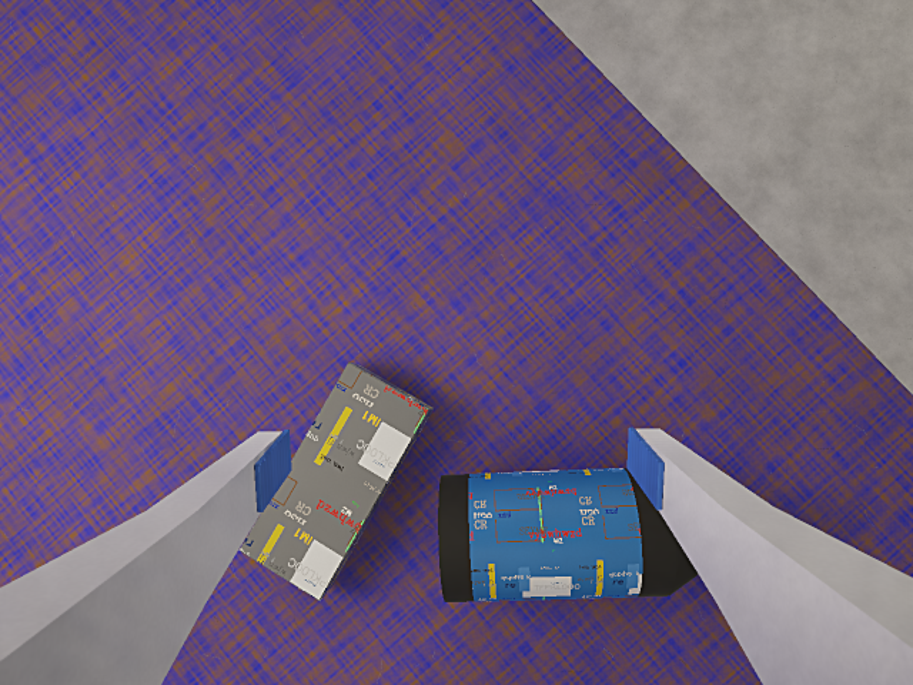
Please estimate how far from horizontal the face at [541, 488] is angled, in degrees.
55
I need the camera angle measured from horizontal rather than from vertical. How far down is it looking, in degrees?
84
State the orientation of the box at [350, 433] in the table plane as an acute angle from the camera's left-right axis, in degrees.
60
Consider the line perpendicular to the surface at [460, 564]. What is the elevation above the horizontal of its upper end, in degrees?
78
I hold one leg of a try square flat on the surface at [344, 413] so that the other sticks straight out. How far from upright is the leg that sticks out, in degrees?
0
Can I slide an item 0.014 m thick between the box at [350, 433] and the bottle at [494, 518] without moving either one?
yes
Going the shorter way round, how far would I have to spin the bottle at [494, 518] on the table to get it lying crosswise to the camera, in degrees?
3
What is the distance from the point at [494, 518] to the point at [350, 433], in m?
0.095
